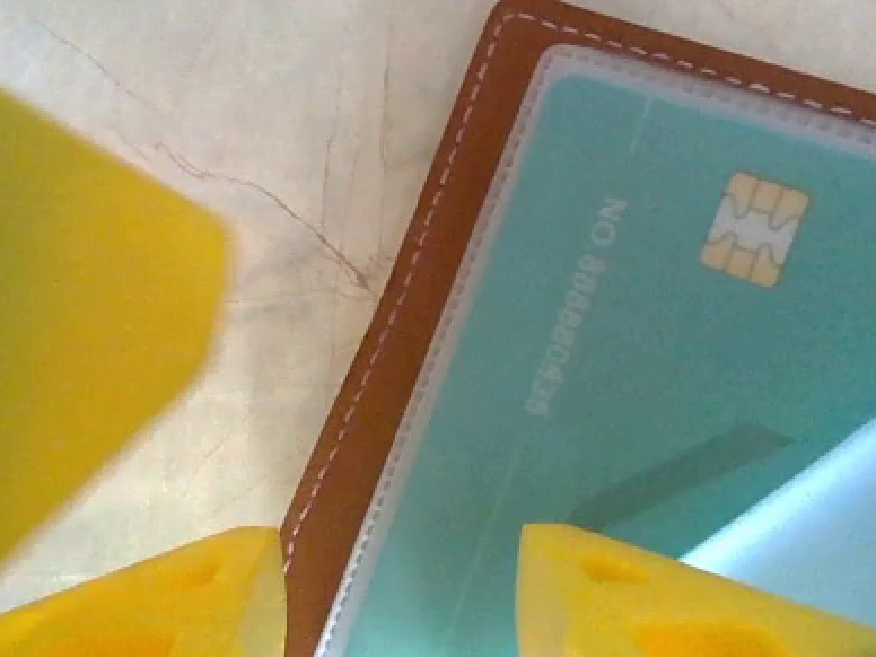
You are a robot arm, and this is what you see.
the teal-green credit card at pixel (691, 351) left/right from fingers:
3.3 centimeters right
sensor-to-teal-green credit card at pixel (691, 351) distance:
9.9 centimeters
